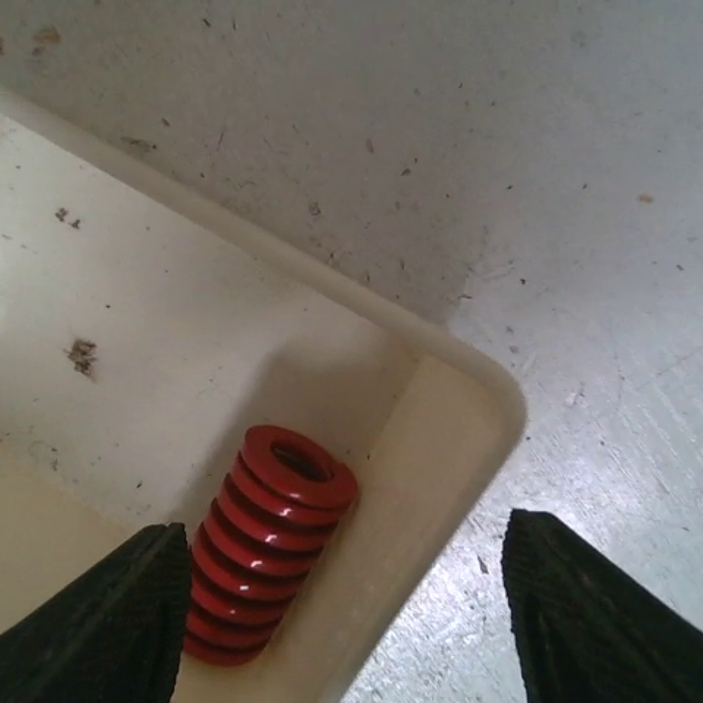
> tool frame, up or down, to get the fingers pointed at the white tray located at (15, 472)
Down
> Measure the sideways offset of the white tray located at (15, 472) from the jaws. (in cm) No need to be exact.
Left 9cm
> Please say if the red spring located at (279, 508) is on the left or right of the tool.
Left
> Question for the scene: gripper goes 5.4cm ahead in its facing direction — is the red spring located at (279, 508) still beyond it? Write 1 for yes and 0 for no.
0
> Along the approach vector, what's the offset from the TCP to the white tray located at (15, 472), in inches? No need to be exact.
2in
